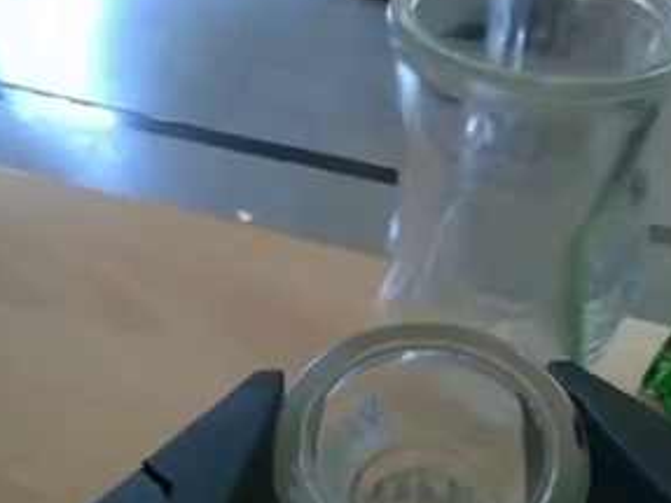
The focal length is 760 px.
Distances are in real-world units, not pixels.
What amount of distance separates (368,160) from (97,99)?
0.848m

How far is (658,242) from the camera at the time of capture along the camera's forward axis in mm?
1764

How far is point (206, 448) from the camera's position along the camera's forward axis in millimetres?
79

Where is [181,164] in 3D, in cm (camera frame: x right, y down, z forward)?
(-40.0, -22.4, 199.2)

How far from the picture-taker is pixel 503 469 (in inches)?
3.78

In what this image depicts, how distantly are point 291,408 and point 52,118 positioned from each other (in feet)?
7.440

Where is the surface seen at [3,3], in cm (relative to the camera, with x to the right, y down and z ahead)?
(-120.9, -90.2, 279.3)

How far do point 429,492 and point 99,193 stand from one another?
25.8cm

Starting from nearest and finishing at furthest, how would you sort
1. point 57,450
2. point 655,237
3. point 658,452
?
point 658,452 < point 57,450 < point 655,237

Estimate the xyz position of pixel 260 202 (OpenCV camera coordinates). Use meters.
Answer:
(-0.181, -0.119, 1.865)

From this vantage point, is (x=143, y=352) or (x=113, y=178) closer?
(x=143, y=352)

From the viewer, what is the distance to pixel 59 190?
1.066ft

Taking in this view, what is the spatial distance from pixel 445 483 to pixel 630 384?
0.166m

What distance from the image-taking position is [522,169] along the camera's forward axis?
12.6cm

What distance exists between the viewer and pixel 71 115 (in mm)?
2182

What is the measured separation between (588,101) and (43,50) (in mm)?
2673

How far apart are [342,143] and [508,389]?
2.004 meters

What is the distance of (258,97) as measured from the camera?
227.2 centimetres

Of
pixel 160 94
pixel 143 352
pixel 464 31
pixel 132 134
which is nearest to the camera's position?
pixel 464 31

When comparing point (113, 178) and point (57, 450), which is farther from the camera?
point (113, 178)

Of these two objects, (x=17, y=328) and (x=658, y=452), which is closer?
(x=658, y=452)

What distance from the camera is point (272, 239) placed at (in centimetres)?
30.0

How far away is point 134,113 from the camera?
219.3cm
